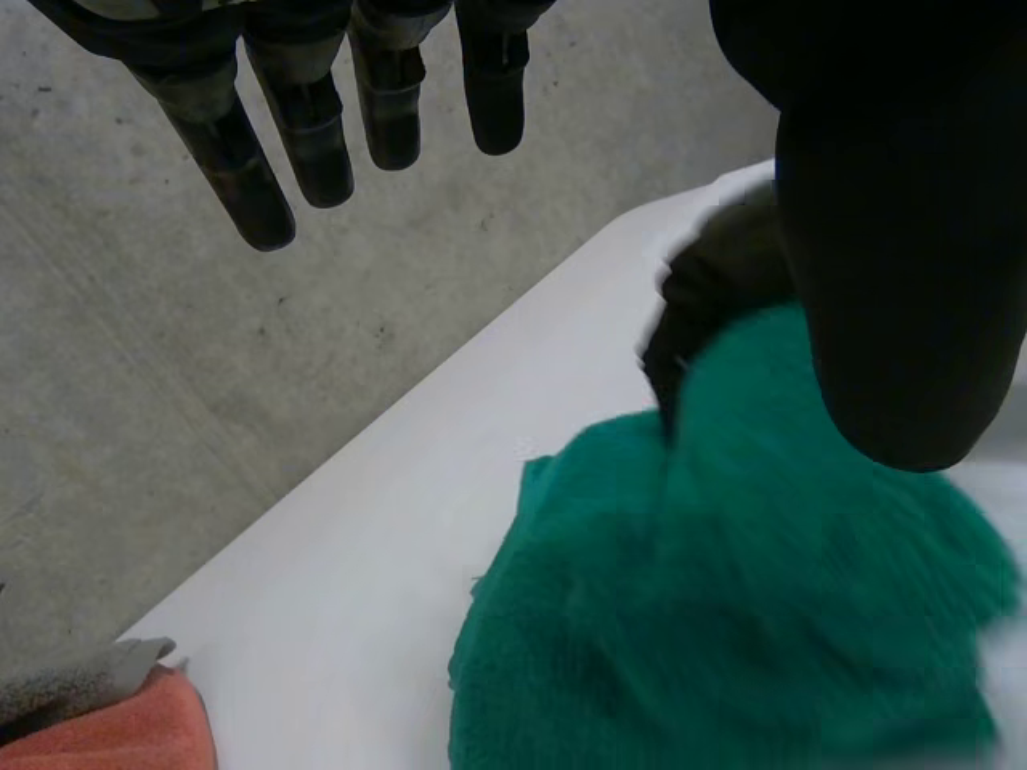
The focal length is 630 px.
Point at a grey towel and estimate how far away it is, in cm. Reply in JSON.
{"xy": [55, 690], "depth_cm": 34.4}
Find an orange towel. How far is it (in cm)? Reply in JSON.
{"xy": [154, 730], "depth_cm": 35.4}
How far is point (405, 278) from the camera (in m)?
0.75
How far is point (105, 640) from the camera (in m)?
0.57
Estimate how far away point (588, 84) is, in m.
0.93
